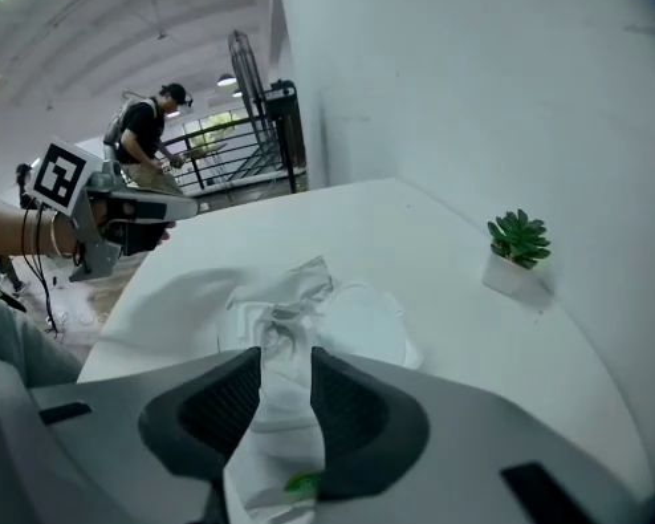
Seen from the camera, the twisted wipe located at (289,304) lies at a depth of 0.170 m.
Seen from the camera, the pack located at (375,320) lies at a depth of 0.138 m.
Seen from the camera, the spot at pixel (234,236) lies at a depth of 0.324 m.
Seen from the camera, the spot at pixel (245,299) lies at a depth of 0.163 m.
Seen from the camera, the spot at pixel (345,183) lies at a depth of 0.894 m.
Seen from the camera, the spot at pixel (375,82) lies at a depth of 0.434 m.
